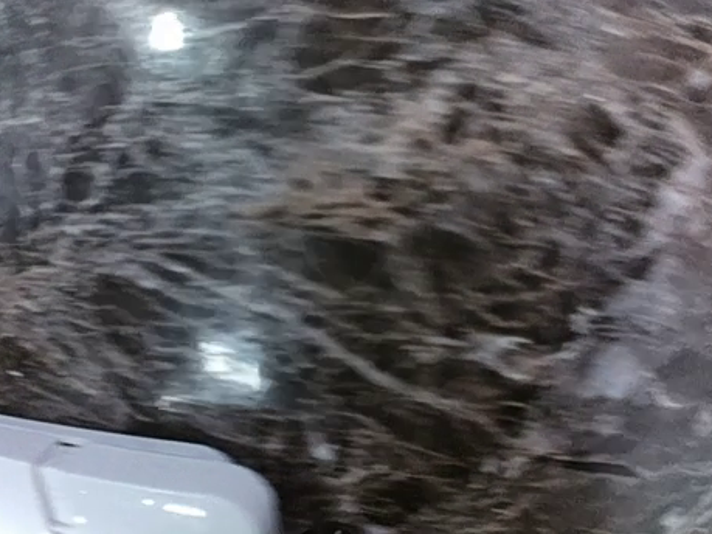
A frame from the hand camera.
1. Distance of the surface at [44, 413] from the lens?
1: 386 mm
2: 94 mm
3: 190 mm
2: 94 mm
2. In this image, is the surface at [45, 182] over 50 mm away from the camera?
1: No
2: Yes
2: Yes
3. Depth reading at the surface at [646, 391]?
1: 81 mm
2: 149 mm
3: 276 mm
1: 81 mm
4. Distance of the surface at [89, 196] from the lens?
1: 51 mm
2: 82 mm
2: 82 mm
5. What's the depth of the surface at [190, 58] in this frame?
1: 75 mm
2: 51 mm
1: 75 mm
